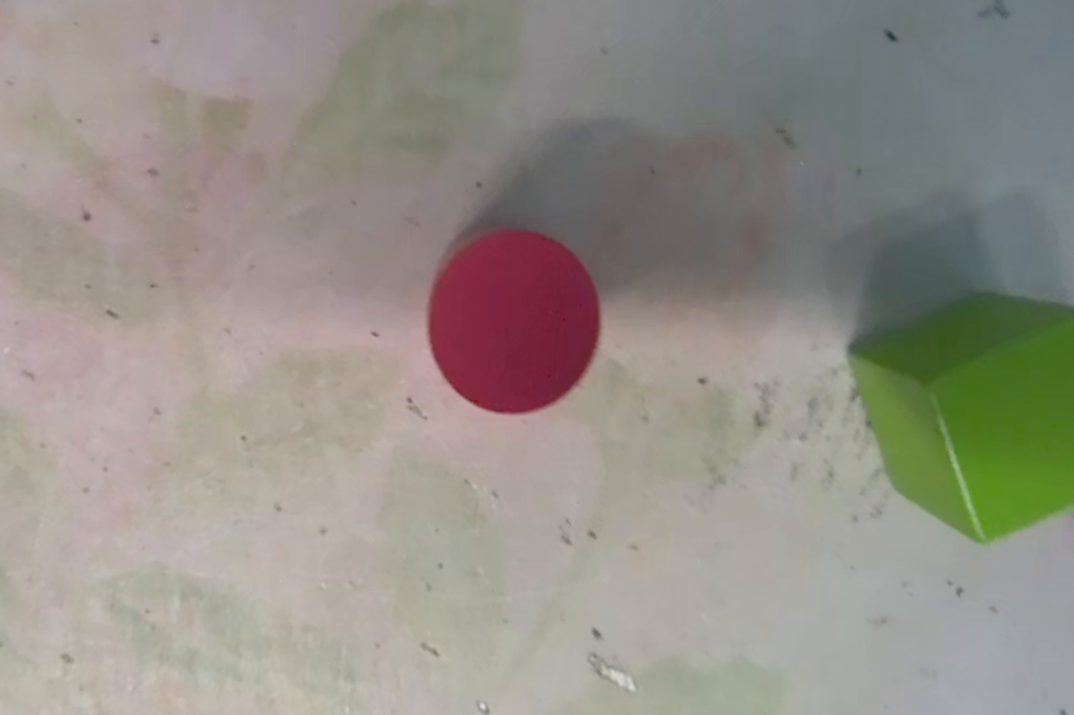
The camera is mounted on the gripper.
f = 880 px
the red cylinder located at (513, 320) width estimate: 1.1 inches.
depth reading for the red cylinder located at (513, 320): 5.9 inches.
